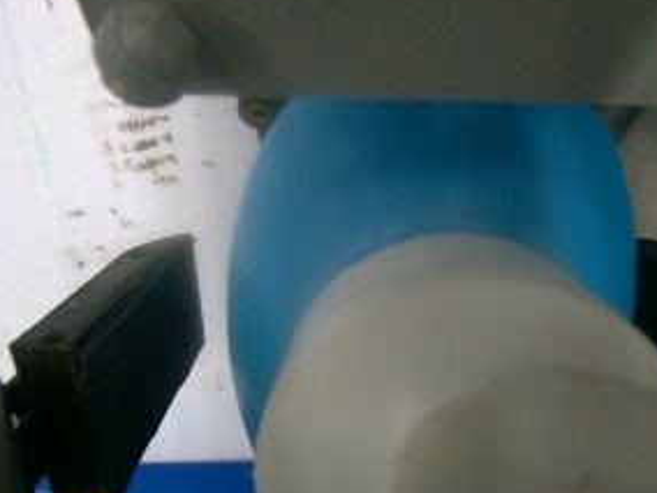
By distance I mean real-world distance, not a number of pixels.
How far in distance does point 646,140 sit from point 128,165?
0.378m

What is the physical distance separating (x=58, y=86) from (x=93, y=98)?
0.019 m

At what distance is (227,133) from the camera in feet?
0.913

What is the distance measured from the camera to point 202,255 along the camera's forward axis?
30.3 cm

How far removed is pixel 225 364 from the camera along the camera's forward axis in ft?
1.064

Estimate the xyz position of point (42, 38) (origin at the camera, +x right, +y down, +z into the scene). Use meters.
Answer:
(-0.151, -0.110, 0.273)

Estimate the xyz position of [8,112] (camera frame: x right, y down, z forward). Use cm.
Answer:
(-17.7, -7.4, 28.7)

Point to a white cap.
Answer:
(470, 392)

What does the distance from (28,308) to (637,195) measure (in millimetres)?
437

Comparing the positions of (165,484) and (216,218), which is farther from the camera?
(165,484)

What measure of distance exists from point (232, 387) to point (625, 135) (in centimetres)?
35.8

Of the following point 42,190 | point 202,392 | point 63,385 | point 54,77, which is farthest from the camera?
point 202,392

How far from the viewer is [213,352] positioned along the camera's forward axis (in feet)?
1.059

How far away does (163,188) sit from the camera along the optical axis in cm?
29.2

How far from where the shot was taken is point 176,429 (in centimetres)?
34.1

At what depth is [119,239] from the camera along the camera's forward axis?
11.97 inches

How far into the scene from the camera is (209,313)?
1.034ft

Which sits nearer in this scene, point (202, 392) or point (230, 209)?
point (230, 209)
